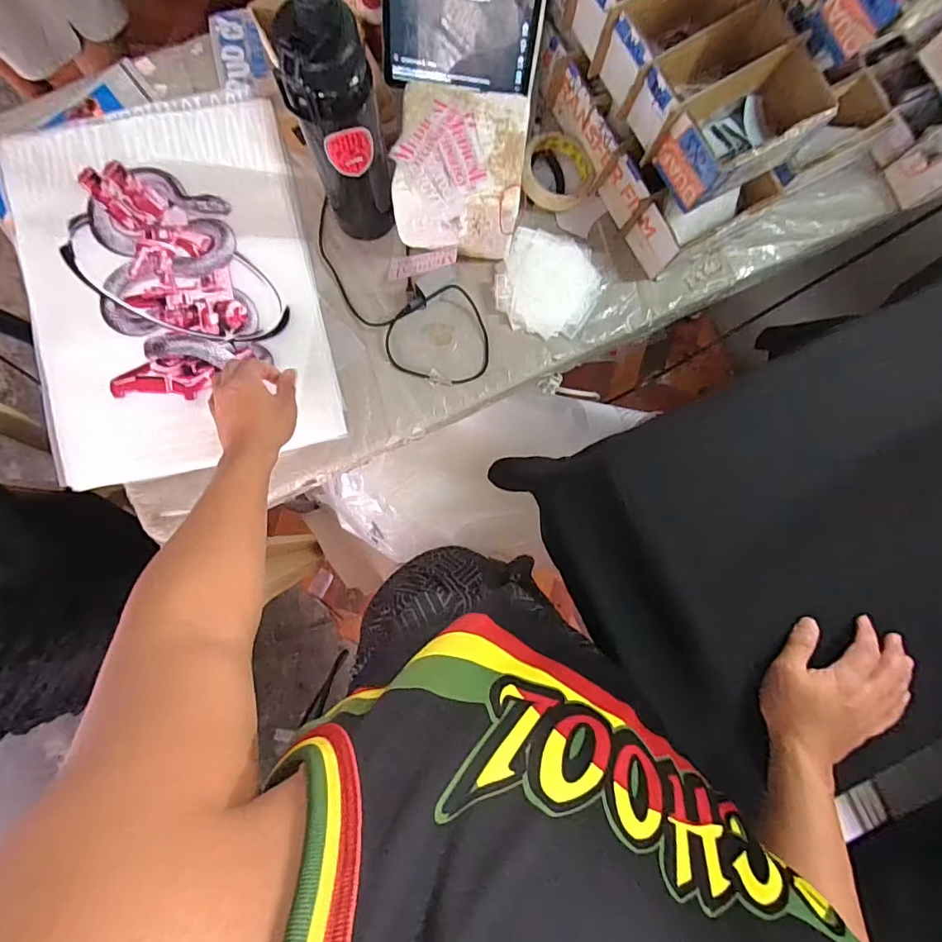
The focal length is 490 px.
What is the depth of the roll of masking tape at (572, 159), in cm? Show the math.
Edge pixels: (557, 131), (557, 213)
Real size ≈ 10.7 cm
Size in the image = 213 − 131 = 82 px
Distance = focal length × real size / size in the image = 490 × 10.7 / 82 = 63.9 cm
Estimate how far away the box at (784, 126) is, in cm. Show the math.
Edge pixels: (659, 175), (824, 78)
Real size ≈ 21.0 cm
Size in the image = √((824 − 659)² + (175 − 78)²) = 191 px
Distance = focal length × real size / size in the image = 490 × 21.0 / 191 = 53.9 cm
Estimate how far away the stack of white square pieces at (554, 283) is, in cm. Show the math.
Edge pixels: (548, 231), (548, 340)
Real size ≈ 13.9 cm
Size in the image = 340 − 231 = 109 px
Distance = focal length × real size / size in the image = 490 × 13.9 / 109 = 62.5 cm
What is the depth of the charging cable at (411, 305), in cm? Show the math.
Edge pixels: (317, 252), (489, 361)
Real size ≈ 25.6 cm
Size in the image = √((489 − 317)² + (361 − 252)²) = 204 px
Distance = focal length × real size / size in the image = 490 × 25.6 / 204 = 61.5 cm
